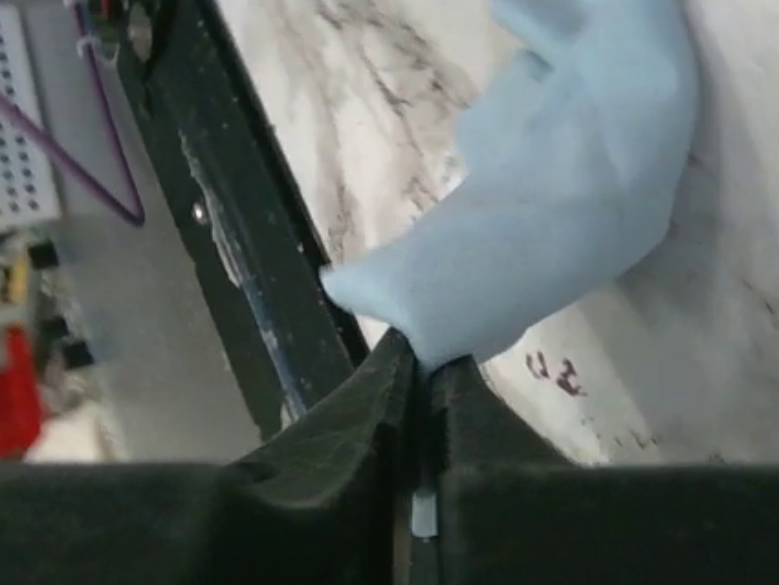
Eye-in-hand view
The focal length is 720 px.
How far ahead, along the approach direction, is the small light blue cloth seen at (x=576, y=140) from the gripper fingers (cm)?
2.7 centimeters

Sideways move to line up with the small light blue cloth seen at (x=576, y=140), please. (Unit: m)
Right: 0.029 meters

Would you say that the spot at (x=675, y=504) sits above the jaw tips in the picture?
No

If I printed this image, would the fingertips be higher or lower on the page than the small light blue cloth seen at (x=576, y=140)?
Lower

